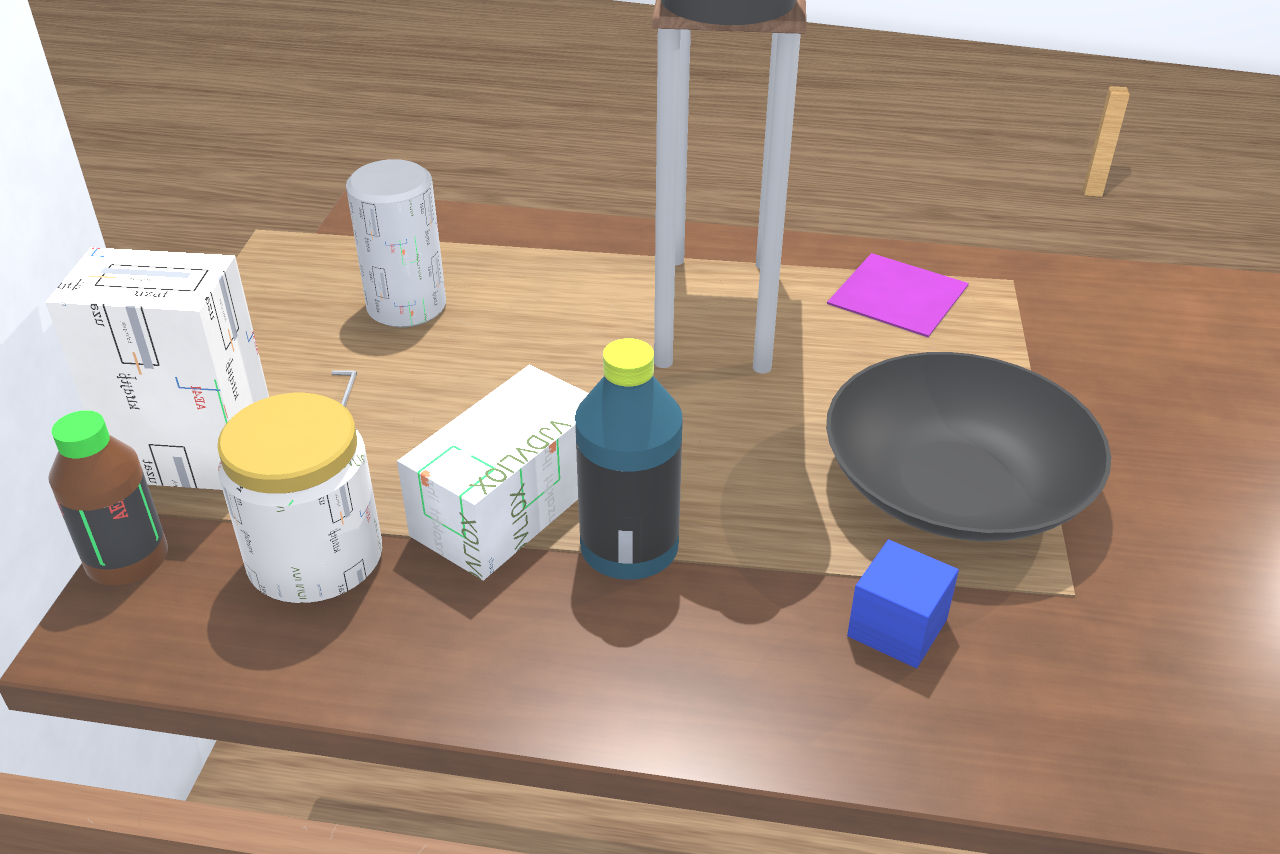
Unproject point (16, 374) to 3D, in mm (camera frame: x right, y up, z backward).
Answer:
(-591, 50, -1183)

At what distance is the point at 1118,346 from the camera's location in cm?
100.9

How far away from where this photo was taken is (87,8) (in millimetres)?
3692

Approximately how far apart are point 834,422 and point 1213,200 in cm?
233.7

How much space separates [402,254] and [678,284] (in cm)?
24.0

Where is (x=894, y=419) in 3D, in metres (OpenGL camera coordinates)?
(0.187, 0.005, -0.916)

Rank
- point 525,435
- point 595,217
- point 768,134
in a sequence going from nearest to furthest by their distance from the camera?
point 525,435 → point 768,134 → point 595,217

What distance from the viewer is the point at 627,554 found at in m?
0.794

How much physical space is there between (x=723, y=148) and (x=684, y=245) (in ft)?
6.575

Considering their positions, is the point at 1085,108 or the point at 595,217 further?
the point at 1085,108

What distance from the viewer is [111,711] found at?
74.5 centimetres

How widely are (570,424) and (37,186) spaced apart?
677 millimetres

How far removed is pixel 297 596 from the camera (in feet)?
2.562

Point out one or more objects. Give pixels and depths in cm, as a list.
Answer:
- bottle [105, 501]: 76.3 cm
- cube [902, 603]: 73.3 cm

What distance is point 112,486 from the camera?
76.2 centimetres

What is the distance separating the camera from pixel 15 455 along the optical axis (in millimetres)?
1194

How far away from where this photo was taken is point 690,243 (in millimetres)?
1129

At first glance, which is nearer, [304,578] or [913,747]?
[913,747]
